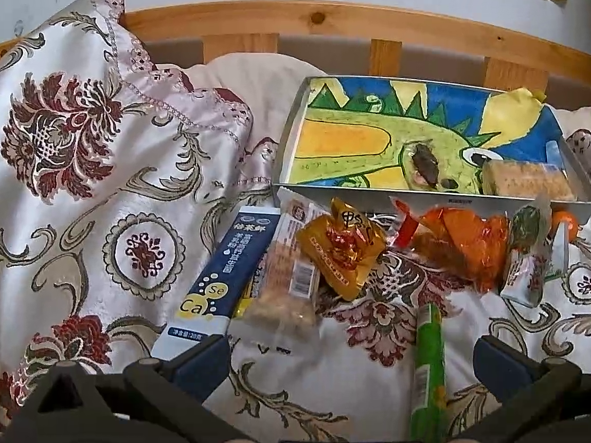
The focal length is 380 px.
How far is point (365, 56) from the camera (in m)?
0.540
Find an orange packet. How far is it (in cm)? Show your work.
Position in the image: (342, 240)
Endpoints: (318, 217), (369, 271)
Size in the image = √((369 - 318)² + (271 - 217)²) = 74 px
True size ≈ 5.8 cm
Distance = focal length × true size / size in the image = 380 × 5.8 / 74 = 29.8 cm
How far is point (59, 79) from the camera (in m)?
0.300
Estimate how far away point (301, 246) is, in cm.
26.1
